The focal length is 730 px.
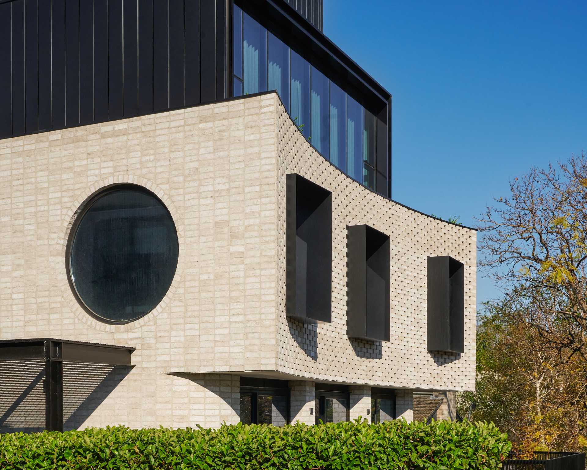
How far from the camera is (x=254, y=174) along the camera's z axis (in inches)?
554

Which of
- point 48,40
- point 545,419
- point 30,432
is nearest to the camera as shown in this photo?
point 30,432

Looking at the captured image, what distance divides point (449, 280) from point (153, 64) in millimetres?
11084

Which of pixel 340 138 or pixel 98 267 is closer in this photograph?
pixel 98 267

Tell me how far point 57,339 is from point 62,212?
397 cm

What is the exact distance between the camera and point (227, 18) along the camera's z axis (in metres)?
15.7

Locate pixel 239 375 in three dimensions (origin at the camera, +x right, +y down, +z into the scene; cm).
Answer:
(-112, 289, 1502)

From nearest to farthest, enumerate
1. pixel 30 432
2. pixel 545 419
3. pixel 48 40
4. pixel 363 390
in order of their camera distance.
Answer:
pixel 30 432
pixel 48 40
pixel 363 390
pixel 545 419

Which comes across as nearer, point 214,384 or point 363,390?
point 214,384

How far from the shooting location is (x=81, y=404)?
15.0 m

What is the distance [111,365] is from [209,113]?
5.52m

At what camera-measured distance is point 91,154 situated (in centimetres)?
1563

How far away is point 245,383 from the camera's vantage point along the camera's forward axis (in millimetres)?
16016

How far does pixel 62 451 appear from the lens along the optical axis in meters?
10.6

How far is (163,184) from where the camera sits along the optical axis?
14930 millimetres

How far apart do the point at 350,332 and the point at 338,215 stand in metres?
2.83

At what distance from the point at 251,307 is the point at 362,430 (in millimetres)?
4574

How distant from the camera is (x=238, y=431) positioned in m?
10.2

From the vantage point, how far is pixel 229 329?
45.6 feet

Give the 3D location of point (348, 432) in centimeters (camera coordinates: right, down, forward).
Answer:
(74, 265, 978)

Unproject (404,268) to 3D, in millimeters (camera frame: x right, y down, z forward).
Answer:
(3175, 956, 20828)

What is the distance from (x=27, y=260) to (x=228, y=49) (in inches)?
249
